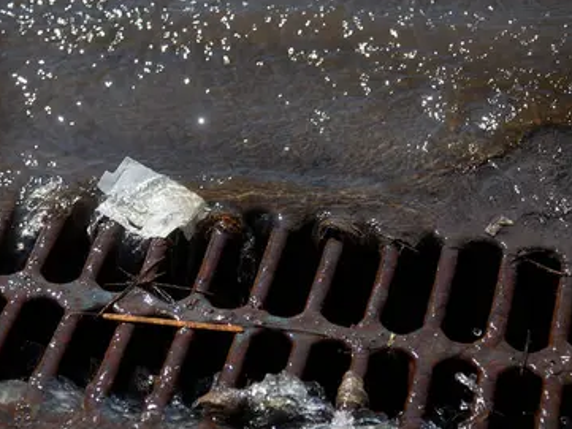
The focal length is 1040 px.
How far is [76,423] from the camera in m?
2.23

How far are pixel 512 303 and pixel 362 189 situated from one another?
1.56 ft

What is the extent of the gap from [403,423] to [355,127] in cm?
90

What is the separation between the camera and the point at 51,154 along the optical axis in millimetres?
2812

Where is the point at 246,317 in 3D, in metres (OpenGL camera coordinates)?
(-0.09, -0.24, -2.39)

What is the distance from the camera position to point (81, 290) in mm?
2480

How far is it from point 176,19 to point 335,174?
0.76 meters

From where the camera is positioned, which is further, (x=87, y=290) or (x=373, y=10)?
(x=373, y=10)

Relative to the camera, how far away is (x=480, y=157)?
8.70 ft

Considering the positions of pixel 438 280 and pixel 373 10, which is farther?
pixel 373 10

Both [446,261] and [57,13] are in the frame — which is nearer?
[446,261]

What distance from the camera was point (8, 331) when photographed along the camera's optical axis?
2.42 metres

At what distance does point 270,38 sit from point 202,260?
77cm

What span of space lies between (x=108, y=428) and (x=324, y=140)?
0.98 m

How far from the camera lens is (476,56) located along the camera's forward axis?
287 centimetres

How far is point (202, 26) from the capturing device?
120 inches

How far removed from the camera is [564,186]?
256 centimetres

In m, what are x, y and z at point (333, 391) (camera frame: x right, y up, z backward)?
(0.11, -0.40, -2.34)

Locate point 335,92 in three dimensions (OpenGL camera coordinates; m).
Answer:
(0.13, 0.33, -2.86)

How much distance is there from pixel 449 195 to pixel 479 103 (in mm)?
323

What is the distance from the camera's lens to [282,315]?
2532 millimetres
